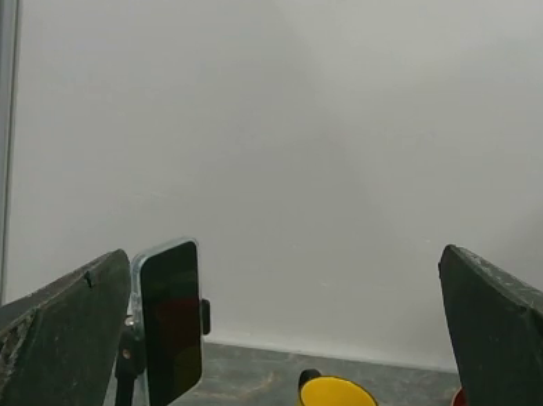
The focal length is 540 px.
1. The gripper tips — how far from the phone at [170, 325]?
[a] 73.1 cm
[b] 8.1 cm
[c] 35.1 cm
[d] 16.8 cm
c
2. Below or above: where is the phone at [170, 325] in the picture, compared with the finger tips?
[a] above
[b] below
b
